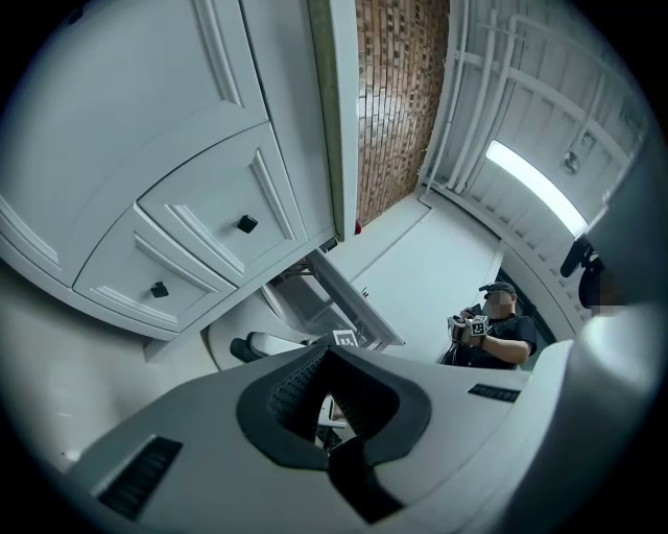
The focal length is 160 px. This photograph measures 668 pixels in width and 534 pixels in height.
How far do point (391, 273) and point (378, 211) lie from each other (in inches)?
27.47

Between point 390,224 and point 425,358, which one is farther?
point 390,224

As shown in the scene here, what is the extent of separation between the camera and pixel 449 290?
114.7 cm

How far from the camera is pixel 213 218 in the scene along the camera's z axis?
0.216 m

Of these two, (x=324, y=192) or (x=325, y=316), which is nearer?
(x=324, y=192)

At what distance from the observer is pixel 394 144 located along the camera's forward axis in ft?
3.211

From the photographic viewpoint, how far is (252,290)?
38.8 cm

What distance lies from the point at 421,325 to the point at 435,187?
1677mm

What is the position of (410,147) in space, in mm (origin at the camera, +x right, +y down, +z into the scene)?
(682, -1055, 1122)

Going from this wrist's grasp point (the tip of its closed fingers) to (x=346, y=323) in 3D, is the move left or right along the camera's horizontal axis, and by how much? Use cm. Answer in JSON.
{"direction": "right", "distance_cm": 7.8}

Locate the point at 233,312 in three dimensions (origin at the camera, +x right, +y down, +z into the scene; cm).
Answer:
(-45.3, 20.9, 62.6)

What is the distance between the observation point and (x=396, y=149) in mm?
1036

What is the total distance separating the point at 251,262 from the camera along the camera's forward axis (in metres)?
0.326

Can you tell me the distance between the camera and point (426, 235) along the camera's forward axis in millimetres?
1416

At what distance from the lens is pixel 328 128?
22.1cm

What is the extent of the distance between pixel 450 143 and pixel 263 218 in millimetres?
2253

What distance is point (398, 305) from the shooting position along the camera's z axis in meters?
1.133

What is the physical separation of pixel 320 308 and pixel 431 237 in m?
1.246

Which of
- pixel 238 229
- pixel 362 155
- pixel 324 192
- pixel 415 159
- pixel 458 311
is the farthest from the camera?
pixel 415 159

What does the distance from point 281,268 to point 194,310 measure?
0.243m

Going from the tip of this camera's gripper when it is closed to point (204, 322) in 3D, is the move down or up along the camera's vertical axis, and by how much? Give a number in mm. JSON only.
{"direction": "down", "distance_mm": 98}

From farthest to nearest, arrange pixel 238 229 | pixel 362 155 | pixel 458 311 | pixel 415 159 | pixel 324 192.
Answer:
1. pixel 415 159
2. pixel 458 311
3. pixel 362 155
4. pixel 324 192
5. pixel 238 229

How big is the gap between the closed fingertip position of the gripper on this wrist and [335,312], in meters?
1.061

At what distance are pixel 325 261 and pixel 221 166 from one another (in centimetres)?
55.0

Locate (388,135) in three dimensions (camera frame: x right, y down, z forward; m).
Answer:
(0.385, -0.920, 0.882)

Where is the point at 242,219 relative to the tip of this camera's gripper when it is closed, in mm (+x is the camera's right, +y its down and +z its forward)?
(-163, -133, 132)

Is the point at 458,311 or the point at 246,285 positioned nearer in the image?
the point at 246,285
